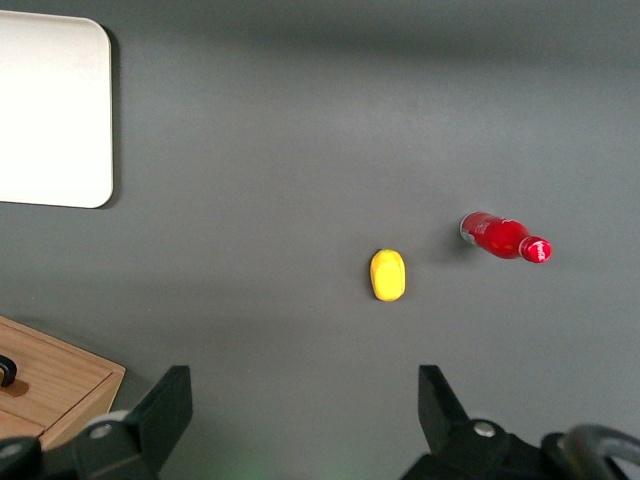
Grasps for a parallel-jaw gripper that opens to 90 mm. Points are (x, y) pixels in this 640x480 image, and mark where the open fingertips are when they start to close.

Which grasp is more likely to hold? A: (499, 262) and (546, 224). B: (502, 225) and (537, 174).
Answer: A

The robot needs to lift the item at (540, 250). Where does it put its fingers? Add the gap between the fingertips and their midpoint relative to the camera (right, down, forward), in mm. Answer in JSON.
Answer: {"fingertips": [[512, 264], [529, 224]], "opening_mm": 50, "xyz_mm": [229, 5, 448]}

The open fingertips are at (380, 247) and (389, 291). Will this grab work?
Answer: No

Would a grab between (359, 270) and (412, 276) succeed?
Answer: Yes

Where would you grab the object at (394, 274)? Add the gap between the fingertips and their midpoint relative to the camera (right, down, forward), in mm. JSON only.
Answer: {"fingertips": [[363, 273], [408, 271]], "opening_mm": 70, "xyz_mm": [94, 50, 596]}

